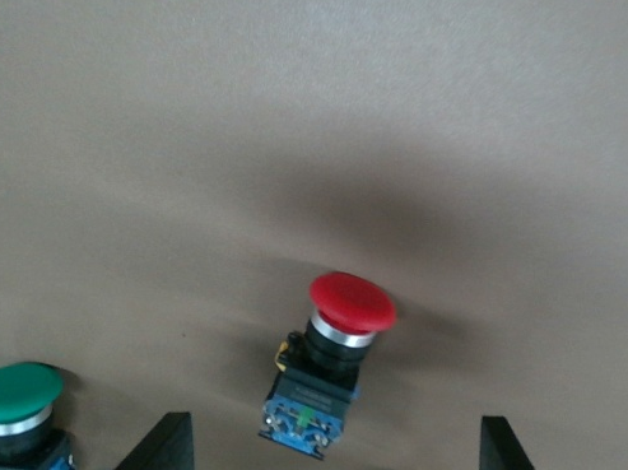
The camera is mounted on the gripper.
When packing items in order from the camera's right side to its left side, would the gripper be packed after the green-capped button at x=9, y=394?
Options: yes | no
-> no
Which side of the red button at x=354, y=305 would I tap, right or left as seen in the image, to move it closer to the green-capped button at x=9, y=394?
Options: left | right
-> right
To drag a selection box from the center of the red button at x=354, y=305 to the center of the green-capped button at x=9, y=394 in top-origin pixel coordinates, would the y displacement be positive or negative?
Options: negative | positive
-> positive
